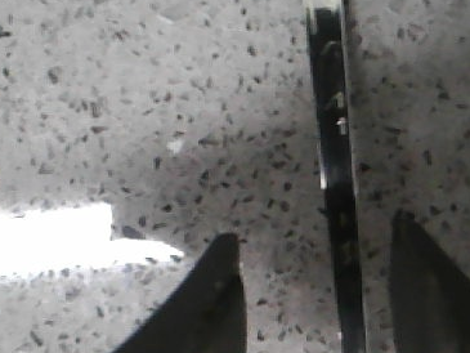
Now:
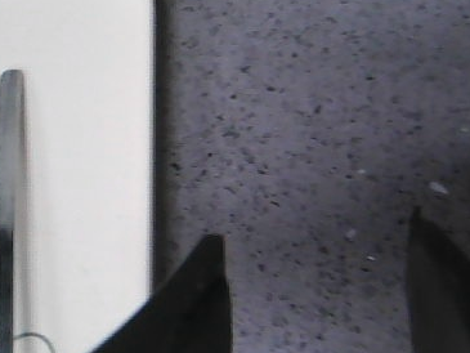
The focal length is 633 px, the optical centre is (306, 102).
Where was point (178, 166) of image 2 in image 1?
out of view
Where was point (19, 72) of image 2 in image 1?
out of view
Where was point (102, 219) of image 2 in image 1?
out of view
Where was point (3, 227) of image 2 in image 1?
out of view
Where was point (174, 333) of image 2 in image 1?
on the gripper
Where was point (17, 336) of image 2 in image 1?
out of view
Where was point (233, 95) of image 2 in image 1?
out of view
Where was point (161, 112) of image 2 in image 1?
out of view
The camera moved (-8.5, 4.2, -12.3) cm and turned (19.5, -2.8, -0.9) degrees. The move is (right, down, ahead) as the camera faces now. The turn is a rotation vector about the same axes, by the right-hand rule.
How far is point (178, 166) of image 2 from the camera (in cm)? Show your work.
In image 1: out of view, so can't triangulate
Depth by eye ≈ 25.7 cm
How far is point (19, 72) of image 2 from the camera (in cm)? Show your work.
In image 1: out of view, so can't triangulate
Depth by eye ≈ 26.9 cm
